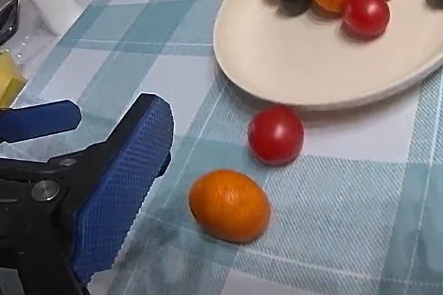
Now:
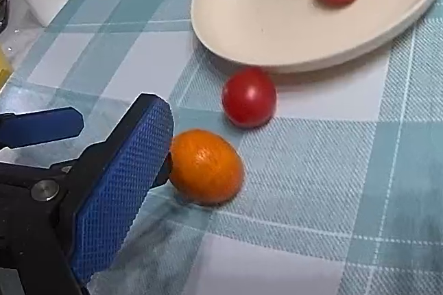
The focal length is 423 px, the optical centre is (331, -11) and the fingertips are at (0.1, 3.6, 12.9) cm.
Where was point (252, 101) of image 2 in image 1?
[279, 139]
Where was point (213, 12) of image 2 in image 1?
[236, 41]
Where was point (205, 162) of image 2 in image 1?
[233, 204]
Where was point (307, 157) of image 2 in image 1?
[335, 197]
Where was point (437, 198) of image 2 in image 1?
out of view
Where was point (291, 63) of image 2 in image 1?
[319, 102]
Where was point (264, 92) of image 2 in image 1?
[291, 130]
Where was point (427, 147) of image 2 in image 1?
out of view
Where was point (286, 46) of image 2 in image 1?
[313, 81]
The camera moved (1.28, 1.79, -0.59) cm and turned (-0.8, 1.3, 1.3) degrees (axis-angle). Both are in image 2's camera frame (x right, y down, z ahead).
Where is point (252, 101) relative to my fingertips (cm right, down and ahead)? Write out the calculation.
In image 1: (279, 139)
Lens distortion: too large to triangulate
Depth by eye ≈ 22.6 cm
Right of the camera ≈ -4.4 cm
Down from the camera ≈ 6.2 cm
Offset = (right, down, depth) - fingertips = (-4.4, 6.2, 22.6) - (0.1, 3.6, 12.9) = (-4.5, 2.6, 9.7) cm
Is that point where the fingertips would close? no
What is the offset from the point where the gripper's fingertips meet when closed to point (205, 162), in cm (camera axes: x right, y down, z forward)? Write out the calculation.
In image 1: (233, 204)
Lens distortion: too large to triangulate
Depth by eye ≈ 18.7 cm
Right of the camera ≈ -6.2 cm
Down from the camera ≈ 8.4 cm
Offset = (right, down, depth) - fingertips = (-6.2, 8.4, 18.7) - (0.1, 3.6, 12.9) = (-6.3, 4.8, 5.8) cm
Is that point where the fingertips would close? no
